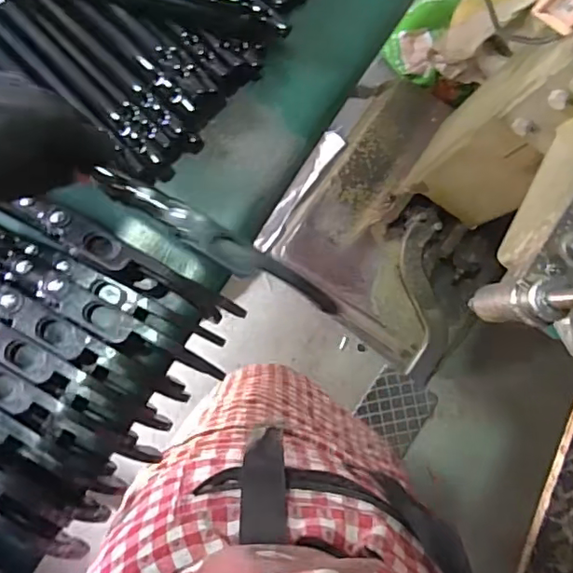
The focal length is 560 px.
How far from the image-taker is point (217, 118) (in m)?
0.517

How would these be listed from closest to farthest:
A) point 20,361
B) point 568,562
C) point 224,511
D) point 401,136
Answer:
point 224,511 → point 20,361 → point 568,562 → point 401,136

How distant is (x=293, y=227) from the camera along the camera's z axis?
1222 mm

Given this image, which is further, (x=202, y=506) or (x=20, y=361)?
(x=20, y=361)

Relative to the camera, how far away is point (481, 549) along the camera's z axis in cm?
127.1

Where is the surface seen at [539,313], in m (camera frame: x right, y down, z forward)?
(0.196, 0.021, 0.432)

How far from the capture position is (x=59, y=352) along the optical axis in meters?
0.438

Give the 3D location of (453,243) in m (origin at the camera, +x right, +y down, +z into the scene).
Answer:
(0.341, -0.088, 1.141)

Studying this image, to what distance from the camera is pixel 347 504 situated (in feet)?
1.332

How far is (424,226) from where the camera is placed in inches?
44.11

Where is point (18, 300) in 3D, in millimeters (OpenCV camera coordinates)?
(-208, 10, 444)

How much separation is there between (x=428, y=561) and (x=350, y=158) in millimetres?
953

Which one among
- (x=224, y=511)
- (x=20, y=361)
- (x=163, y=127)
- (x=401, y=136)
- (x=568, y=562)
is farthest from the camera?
(x=401, y=136)

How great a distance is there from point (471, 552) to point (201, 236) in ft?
3.874

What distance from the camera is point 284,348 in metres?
1.296

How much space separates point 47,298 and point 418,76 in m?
1.076

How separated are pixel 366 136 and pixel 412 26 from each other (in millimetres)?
278

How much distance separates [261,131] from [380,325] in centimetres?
76.9

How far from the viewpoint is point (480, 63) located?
45.46 inches

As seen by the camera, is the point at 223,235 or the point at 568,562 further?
the point at 568,562

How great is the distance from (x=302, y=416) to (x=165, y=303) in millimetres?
254

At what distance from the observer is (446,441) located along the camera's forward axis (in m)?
1.334
